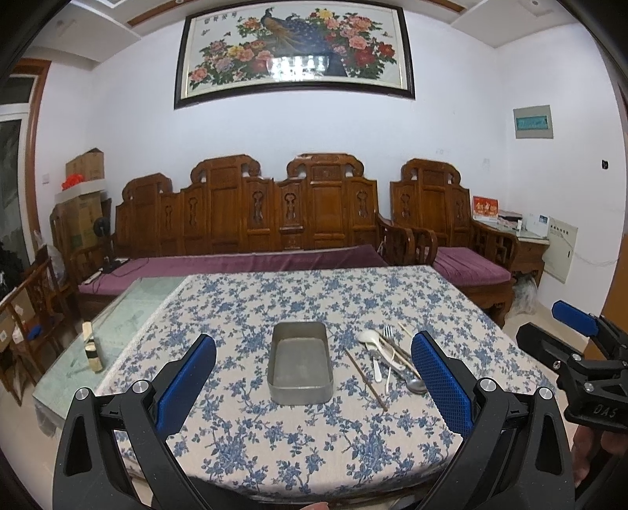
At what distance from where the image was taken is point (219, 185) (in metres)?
1.535

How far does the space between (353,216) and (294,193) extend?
1.406 ft

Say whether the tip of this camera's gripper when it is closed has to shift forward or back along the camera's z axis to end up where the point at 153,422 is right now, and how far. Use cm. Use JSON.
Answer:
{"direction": "back", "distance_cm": 7.7}

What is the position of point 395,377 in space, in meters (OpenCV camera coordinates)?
(0.174, 0.235, 0.454)

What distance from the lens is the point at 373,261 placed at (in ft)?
4.518

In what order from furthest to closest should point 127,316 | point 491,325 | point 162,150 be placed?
1. point 162,150
2. point 127,316
3. point 491,325

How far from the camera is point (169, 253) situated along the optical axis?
1.587 metres

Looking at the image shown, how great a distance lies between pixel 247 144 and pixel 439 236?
1.542m

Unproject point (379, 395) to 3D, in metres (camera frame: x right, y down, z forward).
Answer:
(0.130, 0.252, 0.413)

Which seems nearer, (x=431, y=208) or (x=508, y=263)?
(x=508, y=263)

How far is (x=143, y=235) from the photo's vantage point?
61.21 inches

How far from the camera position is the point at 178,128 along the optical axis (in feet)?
4.568

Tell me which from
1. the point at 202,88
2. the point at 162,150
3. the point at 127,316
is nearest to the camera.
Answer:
the point at 127,316

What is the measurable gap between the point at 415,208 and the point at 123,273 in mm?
2103

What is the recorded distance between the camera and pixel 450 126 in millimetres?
1443

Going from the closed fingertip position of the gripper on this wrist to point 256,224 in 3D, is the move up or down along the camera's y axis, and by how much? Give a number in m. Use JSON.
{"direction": "up", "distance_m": 0.323}

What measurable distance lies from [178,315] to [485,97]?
2.641m

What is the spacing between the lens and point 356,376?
1.533ft

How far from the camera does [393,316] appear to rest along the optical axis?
0.672 m

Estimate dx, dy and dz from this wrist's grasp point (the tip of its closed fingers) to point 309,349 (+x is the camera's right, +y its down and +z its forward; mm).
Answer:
(-10, 163, 422)

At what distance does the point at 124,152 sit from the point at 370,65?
208.6cm

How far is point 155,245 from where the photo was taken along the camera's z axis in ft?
5.159

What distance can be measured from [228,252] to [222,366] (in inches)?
47.80

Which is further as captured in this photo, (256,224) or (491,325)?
(256,224)

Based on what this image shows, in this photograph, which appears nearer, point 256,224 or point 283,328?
point 283,328

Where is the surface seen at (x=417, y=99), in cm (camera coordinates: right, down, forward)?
(78.9, -126.7, 138.1)

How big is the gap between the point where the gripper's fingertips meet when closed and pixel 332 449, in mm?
319
